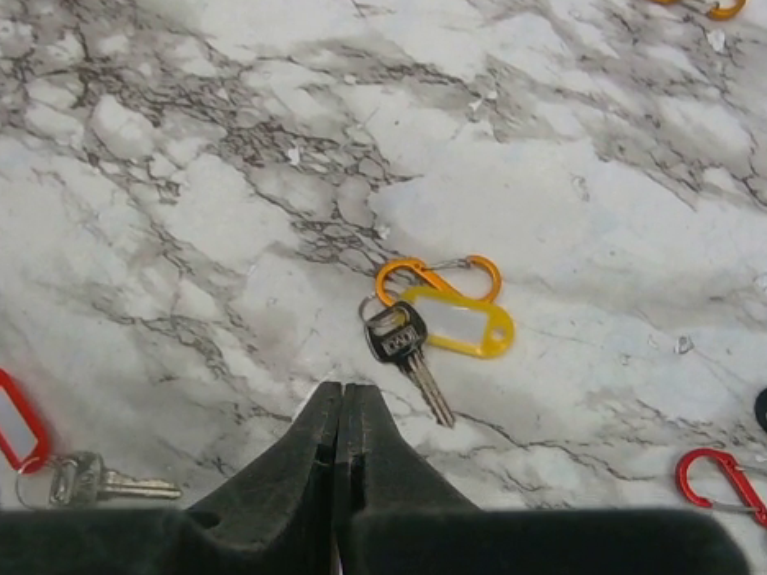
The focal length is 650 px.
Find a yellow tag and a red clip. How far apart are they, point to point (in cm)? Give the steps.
Yellow tag: pixel (476, 328), depth ≈ 25.8 cm
Red clip: pixel (735, 472), depth ≈ 24.0 cm
Offset across the image ≈ 10.9 cm
Depth offset = 25.8 - 24.0 = 1.8 cm
Distance = √(offset across the image² + depth offset²) = √(10.9² + 1.8²) = 11.0 cm
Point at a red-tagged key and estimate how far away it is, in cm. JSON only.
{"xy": [9, 418], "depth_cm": 26.0}
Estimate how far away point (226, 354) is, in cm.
26.7
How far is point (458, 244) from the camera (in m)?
0.277
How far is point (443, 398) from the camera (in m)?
0.256
